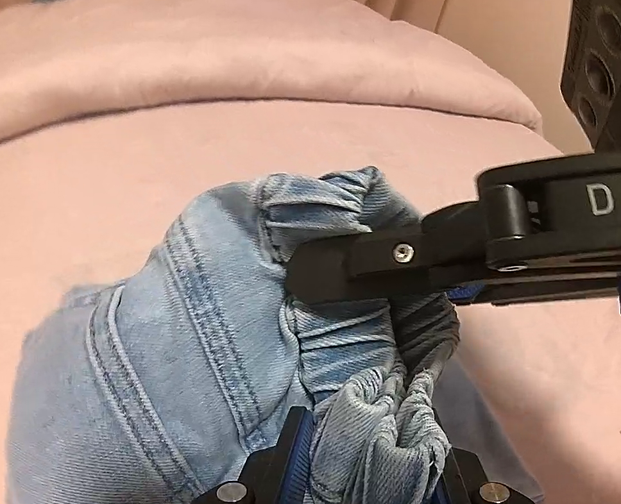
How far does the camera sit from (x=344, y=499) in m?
0.09

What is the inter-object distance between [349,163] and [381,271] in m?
0.30

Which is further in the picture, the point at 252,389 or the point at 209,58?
the point at 209,58

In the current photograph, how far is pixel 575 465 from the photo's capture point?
6.44 inches

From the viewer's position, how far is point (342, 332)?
0.378ft

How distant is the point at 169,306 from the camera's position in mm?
113

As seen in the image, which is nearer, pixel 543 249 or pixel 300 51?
pixel 543 249

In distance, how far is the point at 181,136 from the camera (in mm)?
375

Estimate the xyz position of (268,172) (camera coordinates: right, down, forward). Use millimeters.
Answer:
(-38, -70, 345)

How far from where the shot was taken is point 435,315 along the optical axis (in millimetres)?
116

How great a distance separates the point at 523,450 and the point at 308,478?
0.475ft

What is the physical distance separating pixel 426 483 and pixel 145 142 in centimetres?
37.5

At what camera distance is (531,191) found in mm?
66

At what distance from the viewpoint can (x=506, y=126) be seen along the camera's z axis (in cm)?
61.7

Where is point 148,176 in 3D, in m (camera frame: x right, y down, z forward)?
(-0.136, -0.067, 0.313)

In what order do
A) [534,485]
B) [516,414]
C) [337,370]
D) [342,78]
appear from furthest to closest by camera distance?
[342,78]
[516,414]
[534,485]
[337,370]

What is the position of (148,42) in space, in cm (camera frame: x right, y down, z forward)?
(-19.6, -25.0, 39.7)

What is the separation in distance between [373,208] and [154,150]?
297 mm

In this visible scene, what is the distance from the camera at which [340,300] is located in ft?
0.36

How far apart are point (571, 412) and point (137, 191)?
34.6cm

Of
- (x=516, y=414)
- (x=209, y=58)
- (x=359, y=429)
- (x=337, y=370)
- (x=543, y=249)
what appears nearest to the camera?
(x=543, y=249)

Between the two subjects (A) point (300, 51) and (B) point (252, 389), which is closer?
(B) point (252, 389)

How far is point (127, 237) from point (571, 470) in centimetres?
31.2
